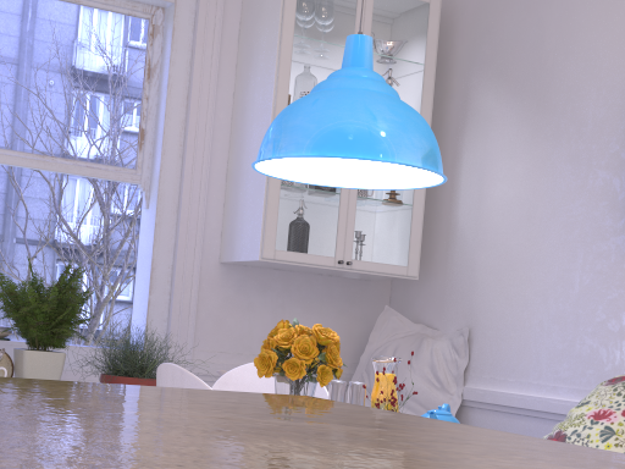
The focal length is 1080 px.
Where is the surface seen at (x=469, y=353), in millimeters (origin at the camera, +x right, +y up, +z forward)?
(684, -524, 4794)

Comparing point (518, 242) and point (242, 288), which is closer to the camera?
point (518, 242)

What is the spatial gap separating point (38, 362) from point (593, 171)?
88.0 inches

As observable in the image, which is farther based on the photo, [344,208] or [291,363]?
[344,208]

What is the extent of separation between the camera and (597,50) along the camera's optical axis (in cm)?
437

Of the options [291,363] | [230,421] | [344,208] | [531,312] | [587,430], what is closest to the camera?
[230,421]

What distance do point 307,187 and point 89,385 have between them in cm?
341

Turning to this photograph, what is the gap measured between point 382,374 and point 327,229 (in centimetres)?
179

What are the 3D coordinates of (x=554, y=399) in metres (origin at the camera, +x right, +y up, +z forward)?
(0.94, -0.65, 4.28)

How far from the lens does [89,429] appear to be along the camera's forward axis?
2.57ft

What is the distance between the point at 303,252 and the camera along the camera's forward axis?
184 inches

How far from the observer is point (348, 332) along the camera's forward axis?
17.2 ft

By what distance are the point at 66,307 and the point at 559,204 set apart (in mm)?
1991

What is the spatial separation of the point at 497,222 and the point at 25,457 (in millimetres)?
4264

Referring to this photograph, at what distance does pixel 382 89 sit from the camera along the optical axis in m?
3.10

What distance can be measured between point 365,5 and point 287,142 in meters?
2.04

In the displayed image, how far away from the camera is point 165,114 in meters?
4.84

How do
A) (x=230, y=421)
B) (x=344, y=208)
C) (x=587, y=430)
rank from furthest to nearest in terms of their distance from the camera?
(x=344, y=208), (x=587, y=430), (x=230, y=421)

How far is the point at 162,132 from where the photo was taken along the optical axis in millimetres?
4831

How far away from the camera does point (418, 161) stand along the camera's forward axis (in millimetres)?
2996

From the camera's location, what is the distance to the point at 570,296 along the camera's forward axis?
4312 mm

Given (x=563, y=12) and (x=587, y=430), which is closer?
(x=587, y=430)

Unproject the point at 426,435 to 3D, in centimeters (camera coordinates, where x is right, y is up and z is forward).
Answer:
(11, -19, 102)
